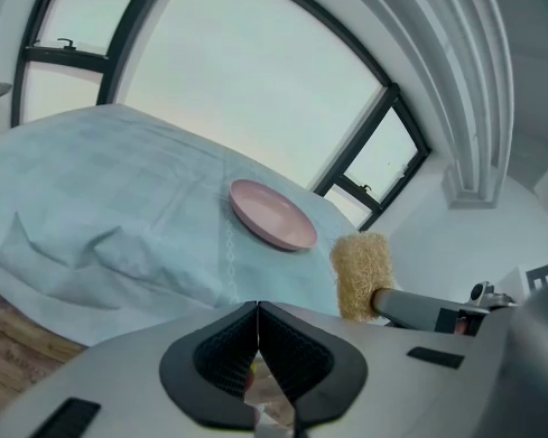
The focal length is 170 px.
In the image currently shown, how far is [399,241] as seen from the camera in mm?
1508

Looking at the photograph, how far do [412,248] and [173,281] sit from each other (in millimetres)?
1904

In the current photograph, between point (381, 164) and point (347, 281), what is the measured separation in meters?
1.672

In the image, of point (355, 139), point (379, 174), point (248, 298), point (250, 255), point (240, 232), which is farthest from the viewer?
point (379, 174)

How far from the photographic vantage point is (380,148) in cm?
130.8

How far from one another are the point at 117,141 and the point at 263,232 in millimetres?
423

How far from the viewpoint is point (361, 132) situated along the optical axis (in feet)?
3.710

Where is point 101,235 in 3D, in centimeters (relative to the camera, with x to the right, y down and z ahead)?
(-19.3, 2.0, 13.6)

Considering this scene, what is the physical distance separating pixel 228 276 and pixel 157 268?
0.299ft

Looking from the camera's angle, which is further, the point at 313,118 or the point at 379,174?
the point at 379,174

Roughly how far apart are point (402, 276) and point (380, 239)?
175.3cm

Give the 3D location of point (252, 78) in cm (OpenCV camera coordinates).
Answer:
(-11.1, -82.8, 82.1)

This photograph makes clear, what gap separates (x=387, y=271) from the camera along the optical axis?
0.151m

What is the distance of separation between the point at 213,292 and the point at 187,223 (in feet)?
0.399

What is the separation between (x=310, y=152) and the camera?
1217mm

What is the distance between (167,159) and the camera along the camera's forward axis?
36.4 centimetres

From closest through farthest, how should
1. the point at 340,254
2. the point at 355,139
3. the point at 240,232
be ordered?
the point at 340,254 → the point at 240,232 → the point at 355,139

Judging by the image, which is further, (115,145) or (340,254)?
(115,145)

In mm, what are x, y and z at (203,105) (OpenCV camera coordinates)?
(-411, -682, 845)

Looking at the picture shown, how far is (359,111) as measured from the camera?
108.5cm

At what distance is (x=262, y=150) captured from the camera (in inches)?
44.14

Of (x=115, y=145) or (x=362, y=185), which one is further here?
(x=362, y=185)

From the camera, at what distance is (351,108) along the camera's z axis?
1.059 m
